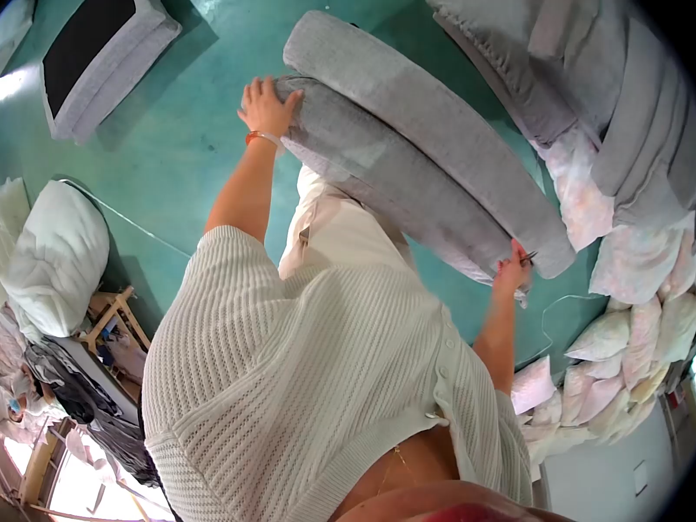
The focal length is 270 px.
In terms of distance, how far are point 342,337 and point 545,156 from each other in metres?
1.387

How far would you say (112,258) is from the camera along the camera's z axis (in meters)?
1.385

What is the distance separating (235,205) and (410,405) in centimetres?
29.5

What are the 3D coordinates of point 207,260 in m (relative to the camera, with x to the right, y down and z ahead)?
(-0.125, -0.002, 0.216)

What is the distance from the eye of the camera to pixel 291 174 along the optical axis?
1179 mm

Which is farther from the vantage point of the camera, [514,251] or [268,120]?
[514,251]

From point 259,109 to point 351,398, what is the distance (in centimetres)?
45.5

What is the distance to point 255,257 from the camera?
9.88 inches

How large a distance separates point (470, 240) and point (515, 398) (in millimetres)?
2311

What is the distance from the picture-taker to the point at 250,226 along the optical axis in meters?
0.319

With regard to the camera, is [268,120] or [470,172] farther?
[470,172]

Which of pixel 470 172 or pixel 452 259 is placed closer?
pixel 470 172

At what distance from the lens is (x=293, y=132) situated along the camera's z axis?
17.91 inches

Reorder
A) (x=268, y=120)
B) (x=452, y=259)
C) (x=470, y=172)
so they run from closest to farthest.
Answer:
(x=268, y=120)
(x=470, y=172)
(x=452, y=259)

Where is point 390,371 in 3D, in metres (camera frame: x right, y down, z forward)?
(0.034, 0.083, 0.189)

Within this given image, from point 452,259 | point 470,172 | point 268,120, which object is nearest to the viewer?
point 268,120

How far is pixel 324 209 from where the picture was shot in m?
0.517

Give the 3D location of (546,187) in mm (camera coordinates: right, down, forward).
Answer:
(1102, -412, 1136)

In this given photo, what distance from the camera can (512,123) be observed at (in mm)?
971

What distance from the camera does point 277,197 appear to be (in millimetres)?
1259

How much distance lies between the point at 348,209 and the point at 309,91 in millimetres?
253

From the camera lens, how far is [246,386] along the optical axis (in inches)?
4.54

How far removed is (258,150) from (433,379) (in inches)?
14.55
